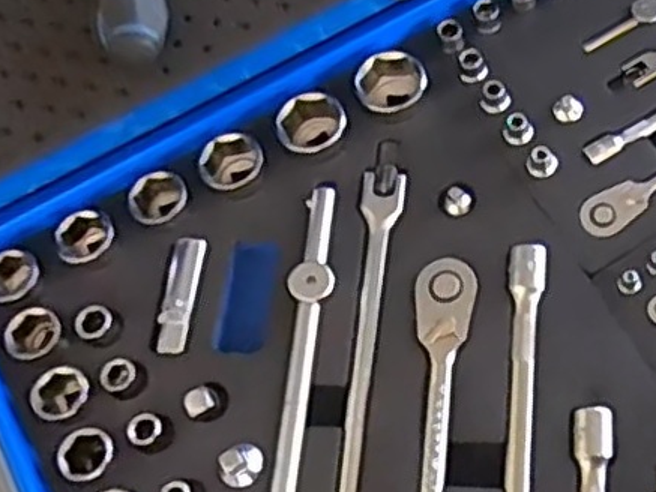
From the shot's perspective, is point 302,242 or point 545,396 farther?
point 302,242

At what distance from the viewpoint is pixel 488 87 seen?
53.3 centimetres

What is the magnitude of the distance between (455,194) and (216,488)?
197 mm

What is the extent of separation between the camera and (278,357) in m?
0.509

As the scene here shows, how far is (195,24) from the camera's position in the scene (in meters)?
0.506

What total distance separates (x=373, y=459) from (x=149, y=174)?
0.208 metres

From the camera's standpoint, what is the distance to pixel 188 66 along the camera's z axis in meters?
0.503

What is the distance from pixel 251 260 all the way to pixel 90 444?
0.403 ft

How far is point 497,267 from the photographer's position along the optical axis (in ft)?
1.622

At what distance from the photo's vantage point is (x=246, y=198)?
1.809 feet

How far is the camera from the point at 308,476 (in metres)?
0.480

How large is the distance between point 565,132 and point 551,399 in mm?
159

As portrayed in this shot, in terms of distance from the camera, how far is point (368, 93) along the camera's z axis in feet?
1.872

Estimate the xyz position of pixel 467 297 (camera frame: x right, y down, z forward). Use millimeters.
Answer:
(75, 28, 491)

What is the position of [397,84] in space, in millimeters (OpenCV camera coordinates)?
(44, -99, 568)

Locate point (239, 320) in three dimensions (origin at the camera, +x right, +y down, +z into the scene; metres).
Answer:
(-0.044, 0.040, 0.524)

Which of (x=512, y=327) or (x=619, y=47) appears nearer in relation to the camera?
(x=512, y=327)

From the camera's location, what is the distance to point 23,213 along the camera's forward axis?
57.9 centimetres

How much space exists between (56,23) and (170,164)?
9.2 centimetres

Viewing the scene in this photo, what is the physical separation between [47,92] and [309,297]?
16.5 cm
